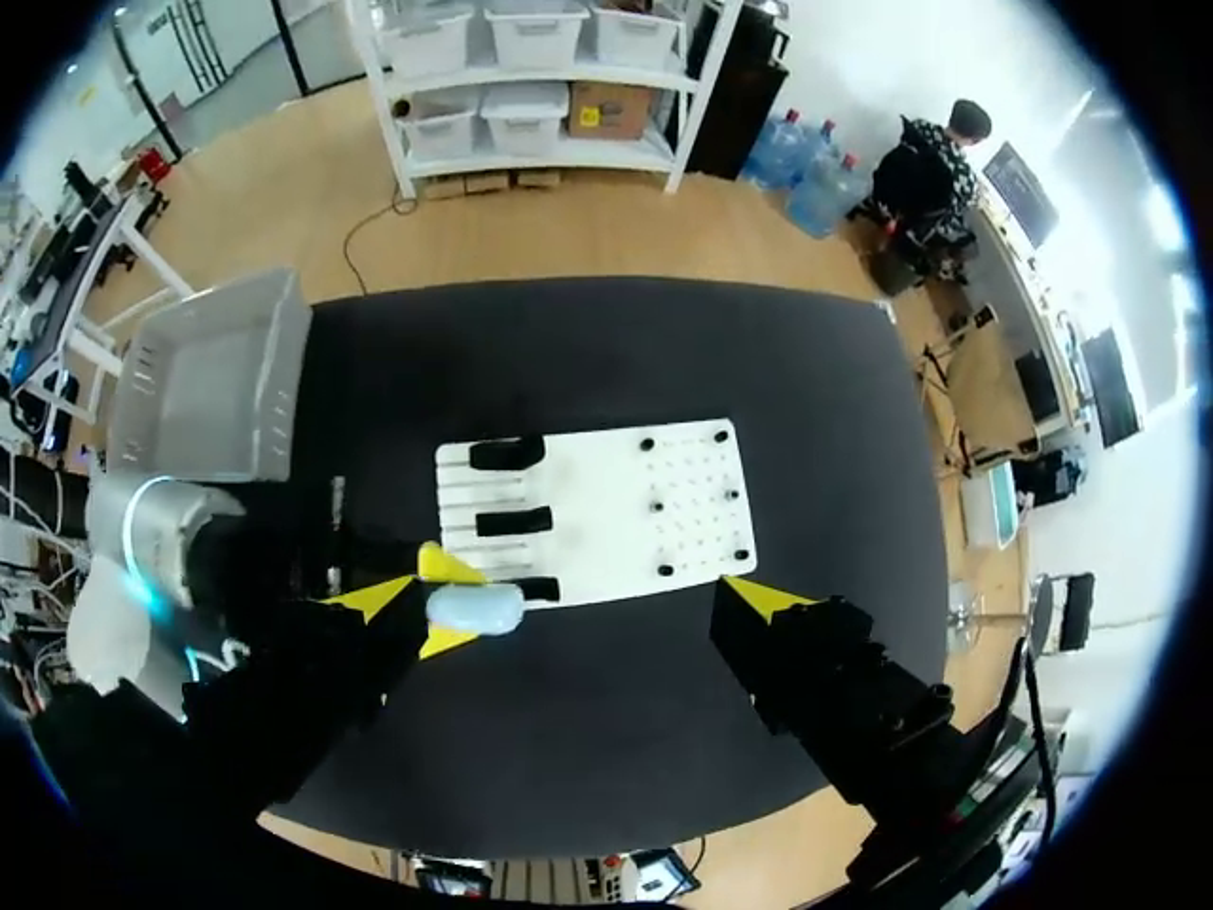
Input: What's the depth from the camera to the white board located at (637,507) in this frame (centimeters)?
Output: 36.7 cm
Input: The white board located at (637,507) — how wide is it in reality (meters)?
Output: 0.155 m
